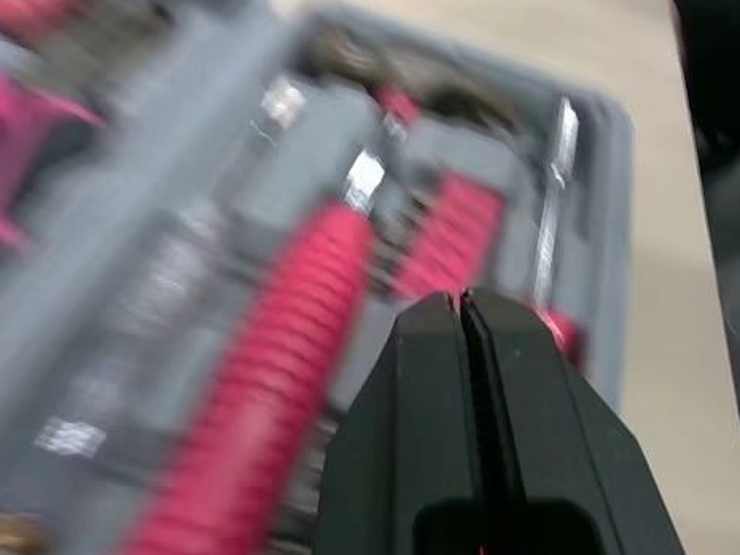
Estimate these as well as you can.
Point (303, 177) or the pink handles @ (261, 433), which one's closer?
The pink handles @ (261, 433)

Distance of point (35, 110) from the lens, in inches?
Approx. 6.1 inches

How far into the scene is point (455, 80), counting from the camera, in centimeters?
Approx. 19.1 centimeters

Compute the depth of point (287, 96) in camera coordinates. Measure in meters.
Approx. 0.181 meters

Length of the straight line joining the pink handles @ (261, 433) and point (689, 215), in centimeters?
Approx. 15.8 centimeters

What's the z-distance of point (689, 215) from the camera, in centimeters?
Approx. 19.8 centimeters

